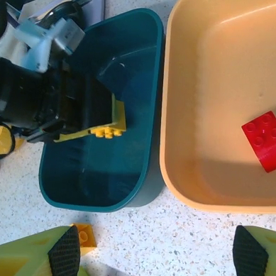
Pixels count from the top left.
lateral offset of the orange tray at (174, 106) from the gripper fingers? I need it in cm. Number only. Count right as positive. Answer: 2.0
How far sideways must you move the gripper to be aligned with the red brick at (269, 141)? I need it in cm. Number only. Use signs: + is right. Answer: 10.5
If we only count the gripper's forward direction, how far is the orange tray at (174, 106) from the fingertips? I need it in cm. Number only. Answer: 19.9
depth of the red brick at (269, 141)
I need it in cm. Number only. Answer: 25.2
